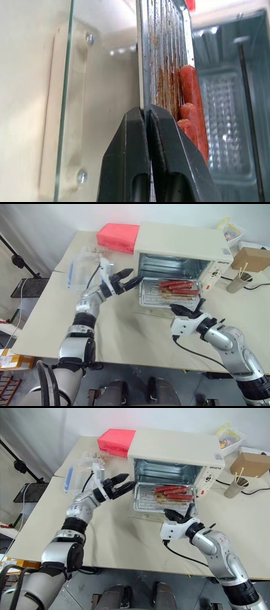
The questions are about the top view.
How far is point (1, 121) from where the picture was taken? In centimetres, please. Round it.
13 centimetres

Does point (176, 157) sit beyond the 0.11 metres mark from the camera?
No

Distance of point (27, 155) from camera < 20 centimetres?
Yes

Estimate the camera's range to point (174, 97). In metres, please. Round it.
0.16 metres

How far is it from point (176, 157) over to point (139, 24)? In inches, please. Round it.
3 inches

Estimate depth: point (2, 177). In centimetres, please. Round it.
12 centimetres

